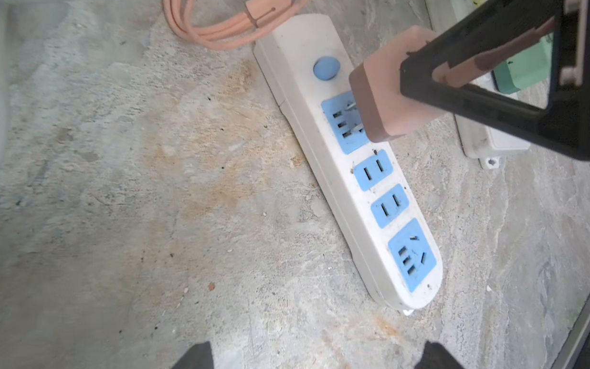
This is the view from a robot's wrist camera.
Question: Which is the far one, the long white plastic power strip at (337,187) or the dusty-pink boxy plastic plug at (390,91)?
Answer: long white plastic power strip

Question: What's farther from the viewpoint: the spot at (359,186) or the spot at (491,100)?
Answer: spot at (359,186)

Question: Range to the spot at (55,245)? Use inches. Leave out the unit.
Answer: 5.6

